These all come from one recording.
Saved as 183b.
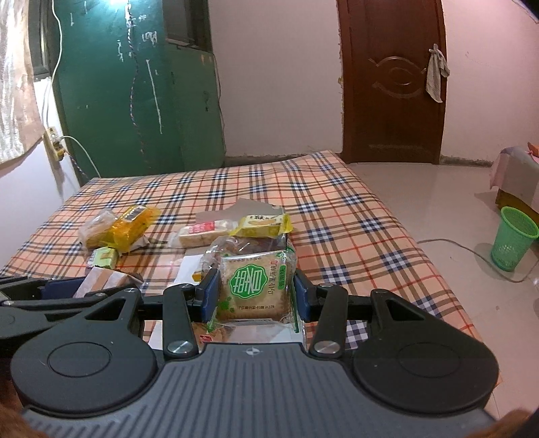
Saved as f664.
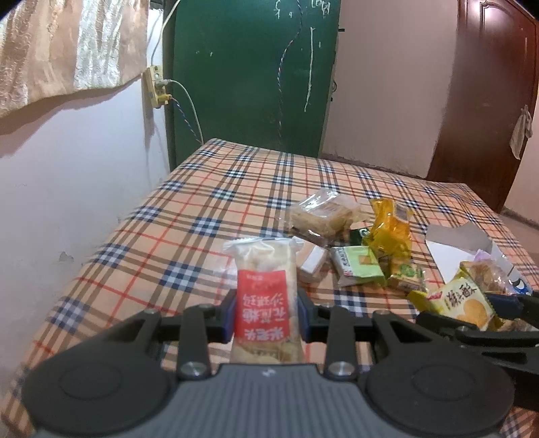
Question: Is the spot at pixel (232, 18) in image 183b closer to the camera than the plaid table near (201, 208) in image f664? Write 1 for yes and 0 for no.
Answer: 0

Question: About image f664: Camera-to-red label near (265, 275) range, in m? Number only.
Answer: 0.14

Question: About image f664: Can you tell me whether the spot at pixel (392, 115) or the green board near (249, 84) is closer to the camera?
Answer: green board near (249, 84)

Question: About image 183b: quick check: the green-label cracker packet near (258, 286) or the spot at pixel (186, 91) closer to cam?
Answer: green-label cracker packet near (258, 286)

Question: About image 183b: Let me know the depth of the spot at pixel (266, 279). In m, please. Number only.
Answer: 0.12

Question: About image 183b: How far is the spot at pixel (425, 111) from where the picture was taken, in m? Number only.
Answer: 1.51

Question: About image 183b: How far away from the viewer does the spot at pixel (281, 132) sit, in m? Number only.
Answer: 1.67

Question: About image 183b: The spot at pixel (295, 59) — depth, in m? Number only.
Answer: 1.41

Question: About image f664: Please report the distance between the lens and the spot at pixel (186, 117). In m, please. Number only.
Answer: 0.83

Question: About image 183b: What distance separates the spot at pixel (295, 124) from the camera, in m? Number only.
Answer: 1.65

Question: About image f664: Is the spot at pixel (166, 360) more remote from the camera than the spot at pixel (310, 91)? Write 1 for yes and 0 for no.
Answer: 0

